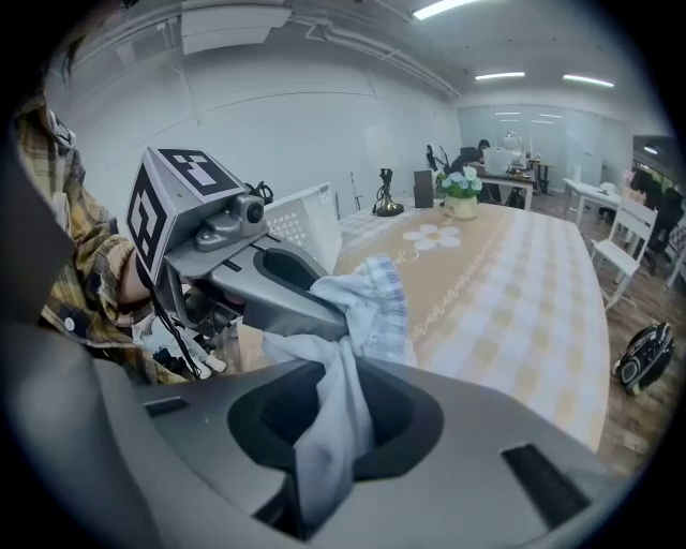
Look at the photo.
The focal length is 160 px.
Input: What's the z-distance of pixel (356, 130) from the camera, in cm? Tell me briefly.
Output: 180.7cm.
Input: Quick one: depth of pixel (232, 158), in cm? Answer in a sentence.
Output: Its depth is about 118.5cm.
Input: Compare the depth of pixel (339, 214) and pixel (308, 148); which is closer to the camera? Tell me briefly.
Output: Pixel (308, 148), it seems.
